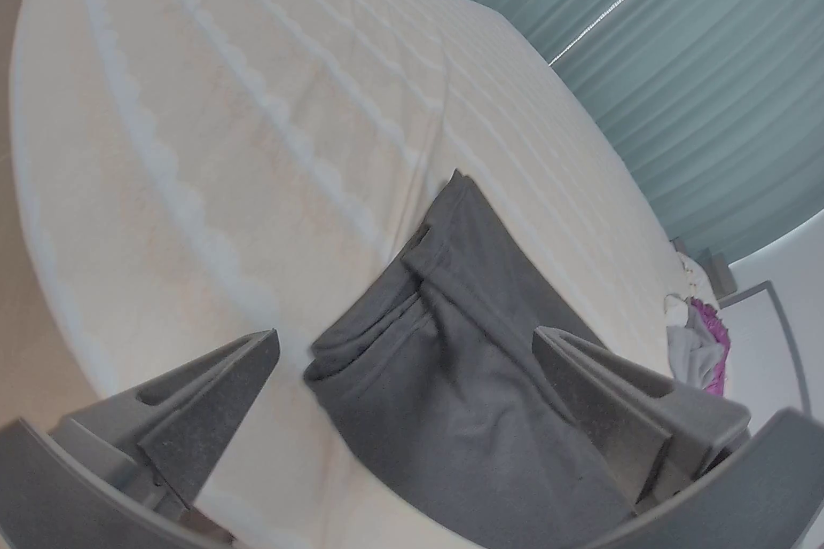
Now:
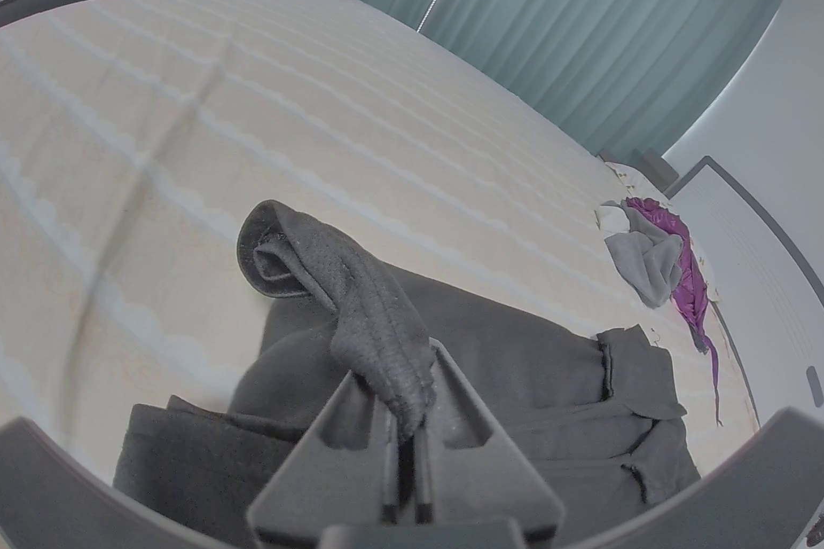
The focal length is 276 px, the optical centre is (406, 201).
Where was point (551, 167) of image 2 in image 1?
[642, 246]
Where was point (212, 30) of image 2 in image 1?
[422, 29]
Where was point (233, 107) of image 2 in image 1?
[463, 125]
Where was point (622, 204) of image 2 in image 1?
[687, 301]
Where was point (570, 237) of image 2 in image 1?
[646, 315]
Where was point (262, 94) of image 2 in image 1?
[478, 119]
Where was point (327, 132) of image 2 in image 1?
[522, 172]
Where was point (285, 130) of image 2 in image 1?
[499, 162]
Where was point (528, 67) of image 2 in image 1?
[638, 136]
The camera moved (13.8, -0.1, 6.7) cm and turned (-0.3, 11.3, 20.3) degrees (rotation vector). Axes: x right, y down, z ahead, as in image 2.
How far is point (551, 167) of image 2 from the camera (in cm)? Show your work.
In image 1: (642, 246)
Lens distortion: too large to triangulate
Estimated depth ≈ 60.7 cm
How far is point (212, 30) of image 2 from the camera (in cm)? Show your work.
In image 1: (422, 29)
Lens distortion: too large to triangulate
Estimated depth ≈ 30.9 cm
